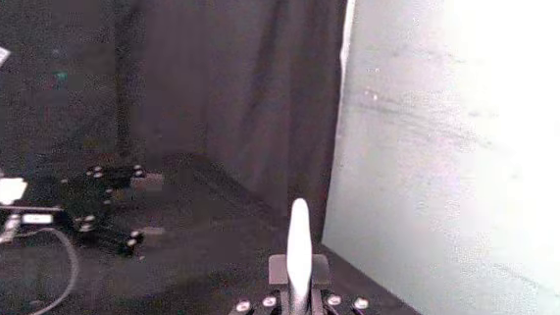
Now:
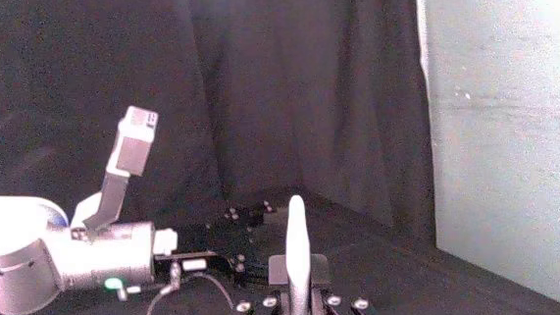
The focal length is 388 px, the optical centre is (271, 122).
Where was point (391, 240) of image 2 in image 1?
[269, 221]
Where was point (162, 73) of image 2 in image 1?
[69, 12]
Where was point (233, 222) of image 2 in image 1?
[94, 180]
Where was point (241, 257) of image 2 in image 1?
[90, 217]
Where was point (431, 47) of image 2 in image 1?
[352, 43]
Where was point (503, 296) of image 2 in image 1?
[348, 285]
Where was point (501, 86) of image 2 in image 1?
[404, 94]
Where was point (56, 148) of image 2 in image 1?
out of view
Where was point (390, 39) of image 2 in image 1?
[316, 28]
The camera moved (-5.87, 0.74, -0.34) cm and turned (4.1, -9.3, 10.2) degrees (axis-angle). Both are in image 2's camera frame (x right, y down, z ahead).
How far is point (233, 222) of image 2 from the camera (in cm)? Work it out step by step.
Match in image 1: (94, 180)
Lens distortion: small
With the camera's turn undone = (94, 180) rotated by (-4.1, 9.3, -10.2) degrees = (178, 229)
Shift in x = 178 − 233 = -55 px
Pixels from centre = 178 − 271 = -93 px
Depth = (focal length × move right − pixels from centre × move ahead) / shift = (388 × (-5.87) − (-93) × (-0.34)) / (-55) = (-2277.56 − 31.62) / (-55) = -2309.18 / (-55) = 42.0 cm
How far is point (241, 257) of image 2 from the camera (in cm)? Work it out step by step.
Match in image 1: (90, 217)
Lens distortion: small
With the camera's turn undone = (90, 217) rotated by (-4.1, 9.3, -10.2) degrees = (179, 265)
Shift in x = 179 − 241 = -62 px
Pixels from centre = 179 − 271 = -92 px
Depth = (focal length × move right − pixels from centre × move ahead) / shift = (388 × (-5.87) − (-92) × (-0.34)) / (-62) = (-2277.56 − 31.28) / (-62) = -2308.84 / (-62) = 37.2 cm
